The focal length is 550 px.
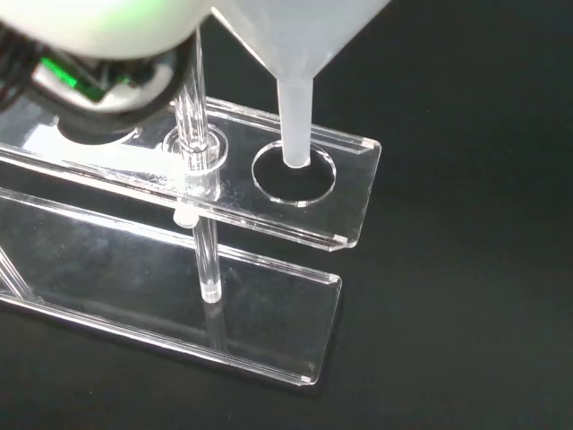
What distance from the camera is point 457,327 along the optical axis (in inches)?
17.32

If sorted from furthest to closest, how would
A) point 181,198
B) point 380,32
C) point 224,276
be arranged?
point 380,32
point 224,276
point 181,198

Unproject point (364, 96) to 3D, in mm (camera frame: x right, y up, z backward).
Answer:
(82, 130, -594)

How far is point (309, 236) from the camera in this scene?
0.911 ft

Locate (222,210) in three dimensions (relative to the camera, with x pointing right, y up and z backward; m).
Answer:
(-0.034, 0.003, -0.283)

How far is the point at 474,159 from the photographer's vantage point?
0.548 meters

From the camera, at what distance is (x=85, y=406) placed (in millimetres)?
391

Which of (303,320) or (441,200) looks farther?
(441,200)

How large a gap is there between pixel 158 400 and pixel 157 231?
0.147 metres

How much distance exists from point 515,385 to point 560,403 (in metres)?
0.034

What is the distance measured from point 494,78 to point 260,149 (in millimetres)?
418

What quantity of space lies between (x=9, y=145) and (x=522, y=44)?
59.1cm

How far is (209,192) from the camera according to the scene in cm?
28.7

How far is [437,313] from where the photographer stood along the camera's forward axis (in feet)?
1.463

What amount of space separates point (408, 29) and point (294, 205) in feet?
1.523

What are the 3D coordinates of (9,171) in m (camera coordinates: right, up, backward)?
(-0.258, 0.041, -0.509)

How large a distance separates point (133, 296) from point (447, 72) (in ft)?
1.385

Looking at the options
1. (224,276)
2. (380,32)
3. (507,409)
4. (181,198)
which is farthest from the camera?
(380,32)

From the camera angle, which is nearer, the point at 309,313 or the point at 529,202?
the point at 309,313

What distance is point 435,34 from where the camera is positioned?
2.181 ft

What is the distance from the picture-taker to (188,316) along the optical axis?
0.433 m

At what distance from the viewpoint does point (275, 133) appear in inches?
12.40

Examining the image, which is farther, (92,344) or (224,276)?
(224,276)
